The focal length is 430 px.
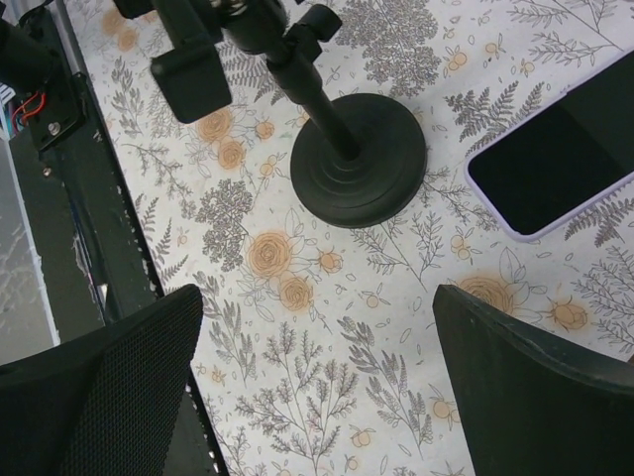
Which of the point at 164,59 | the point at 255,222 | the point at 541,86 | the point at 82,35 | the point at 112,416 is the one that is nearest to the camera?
the point at 112,416

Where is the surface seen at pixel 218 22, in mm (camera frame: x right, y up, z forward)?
(-39, 86, 172)

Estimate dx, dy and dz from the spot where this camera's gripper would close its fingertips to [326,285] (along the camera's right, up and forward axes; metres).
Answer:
(0.007, -0.018, 0.195)

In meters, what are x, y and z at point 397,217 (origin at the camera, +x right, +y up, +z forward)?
(0.063, 0.016, 0.335)

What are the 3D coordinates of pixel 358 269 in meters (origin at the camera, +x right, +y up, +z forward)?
(0.032, -0.025, 0.337)

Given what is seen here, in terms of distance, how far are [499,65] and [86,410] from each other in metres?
0.355

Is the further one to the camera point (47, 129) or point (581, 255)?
point (47, 129)

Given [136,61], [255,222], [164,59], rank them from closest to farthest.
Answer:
[164,59] < [255,222] < [136,61]

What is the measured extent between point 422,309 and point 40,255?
40.3cm

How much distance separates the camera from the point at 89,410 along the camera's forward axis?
79 mm

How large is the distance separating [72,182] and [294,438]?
1.167ft

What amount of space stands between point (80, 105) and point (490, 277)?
1.527 feet

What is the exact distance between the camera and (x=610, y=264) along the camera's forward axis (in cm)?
27.8

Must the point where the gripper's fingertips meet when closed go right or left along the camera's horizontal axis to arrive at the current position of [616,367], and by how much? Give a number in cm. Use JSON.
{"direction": "right", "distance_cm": 5.5}

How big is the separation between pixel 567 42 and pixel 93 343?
36.8cm

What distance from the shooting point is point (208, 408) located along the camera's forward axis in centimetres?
35.7

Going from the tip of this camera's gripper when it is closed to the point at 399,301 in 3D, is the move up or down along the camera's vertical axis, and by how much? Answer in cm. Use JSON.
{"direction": "down", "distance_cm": 2.8}

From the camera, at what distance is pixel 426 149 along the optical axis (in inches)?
13.03

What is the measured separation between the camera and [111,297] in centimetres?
41.5

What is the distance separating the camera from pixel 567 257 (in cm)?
28.8

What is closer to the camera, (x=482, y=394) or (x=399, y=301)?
(x=482, y=394)

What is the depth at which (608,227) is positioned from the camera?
284 mm

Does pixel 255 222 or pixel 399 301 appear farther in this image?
pixel 255 222

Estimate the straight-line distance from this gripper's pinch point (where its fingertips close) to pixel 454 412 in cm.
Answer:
19.9

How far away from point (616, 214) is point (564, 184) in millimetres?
40

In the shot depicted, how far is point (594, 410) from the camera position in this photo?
63mm

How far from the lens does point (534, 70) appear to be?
1.057ft
